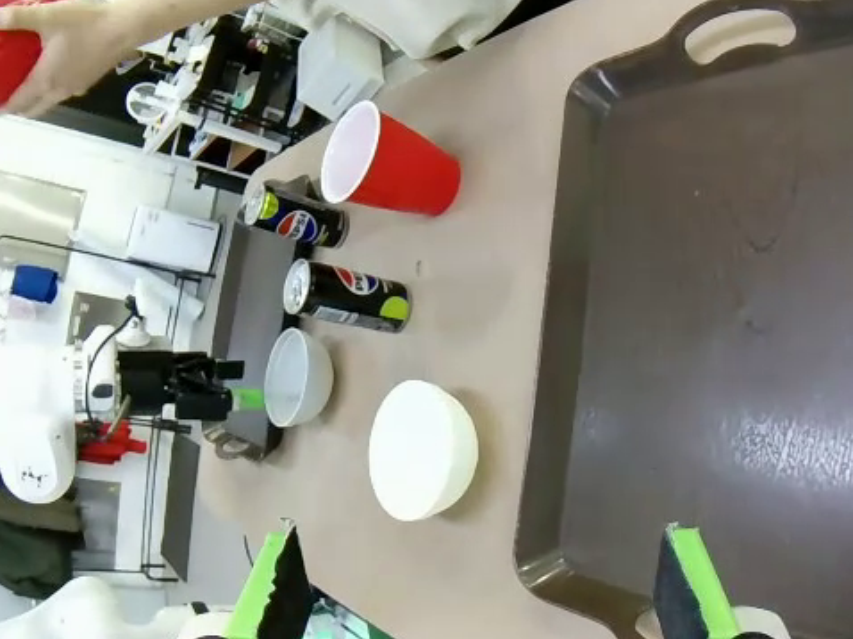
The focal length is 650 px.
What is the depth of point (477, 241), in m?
0.56
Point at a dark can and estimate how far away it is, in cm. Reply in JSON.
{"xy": [331, 293], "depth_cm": 57.0}
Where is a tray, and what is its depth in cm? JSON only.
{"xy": [759, 350], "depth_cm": 34.8}
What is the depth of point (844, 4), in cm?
30.2
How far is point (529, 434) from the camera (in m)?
0.44
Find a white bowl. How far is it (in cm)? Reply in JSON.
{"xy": [298, 372], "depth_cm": 71.6}
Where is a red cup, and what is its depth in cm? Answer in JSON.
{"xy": [379, 163], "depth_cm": 53.0}
